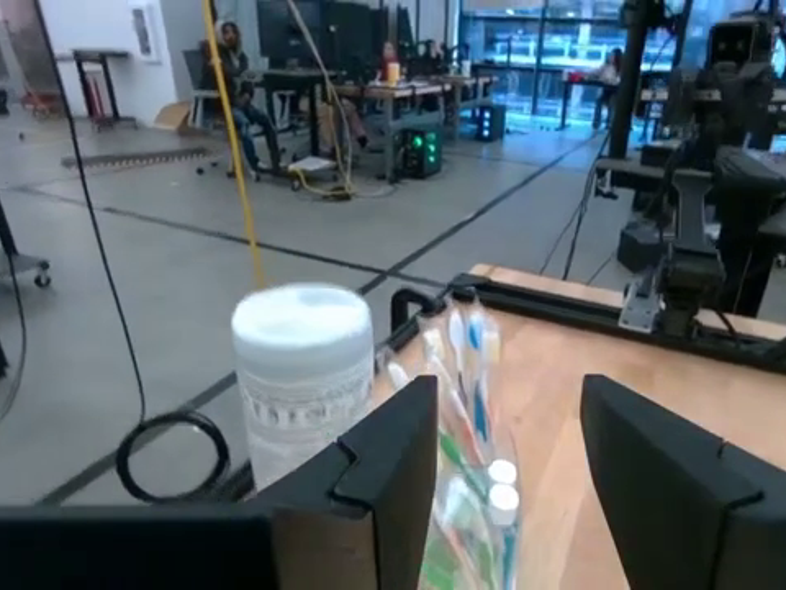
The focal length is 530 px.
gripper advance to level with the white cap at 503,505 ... 8.7 in
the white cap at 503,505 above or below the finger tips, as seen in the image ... below
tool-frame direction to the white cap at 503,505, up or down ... down
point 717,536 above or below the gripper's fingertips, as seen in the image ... below
